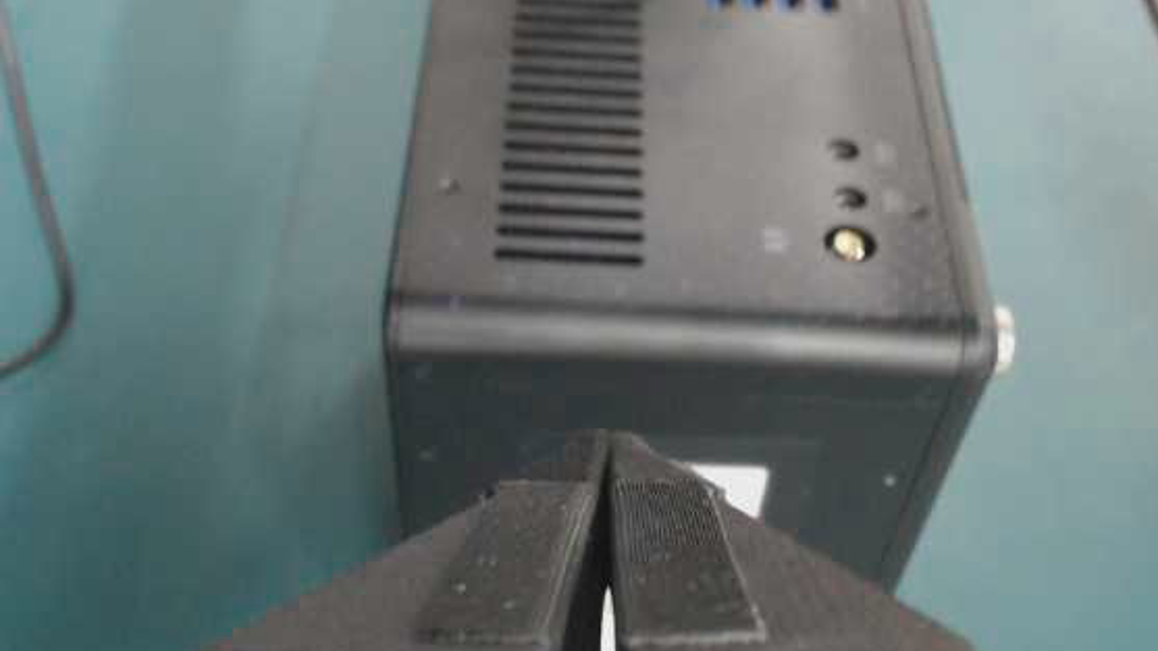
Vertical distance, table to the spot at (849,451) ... 15.3 cm
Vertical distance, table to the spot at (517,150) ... 18.7 cm
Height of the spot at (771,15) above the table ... 18.8 cm
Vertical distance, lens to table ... 36.9 cm
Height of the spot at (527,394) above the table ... 16.8 cm
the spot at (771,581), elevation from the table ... 29.5 cm
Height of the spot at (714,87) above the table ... 18.7 cm
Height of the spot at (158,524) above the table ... 0.0 cm
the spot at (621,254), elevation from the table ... 18.7 cm
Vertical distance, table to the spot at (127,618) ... 0.0 cm
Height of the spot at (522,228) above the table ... 18.7 cm
